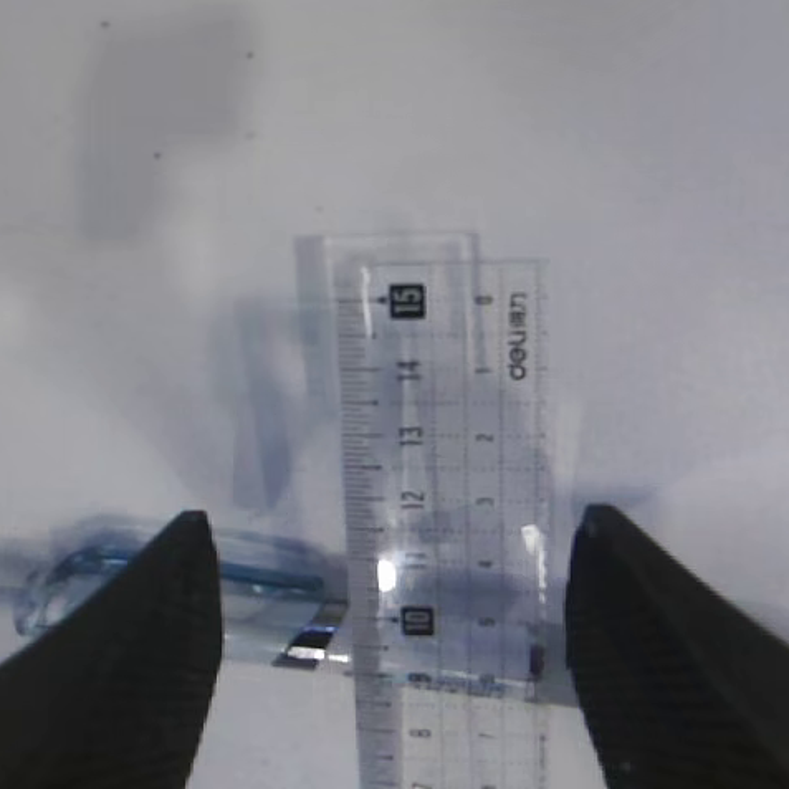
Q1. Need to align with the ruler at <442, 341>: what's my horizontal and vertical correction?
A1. Right 0.008 m, up 0.028 m.

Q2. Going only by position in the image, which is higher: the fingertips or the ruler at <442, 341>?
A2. The ruler at <442, 341>.

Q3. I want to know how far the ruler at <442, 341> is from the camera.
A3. 0.117 m.

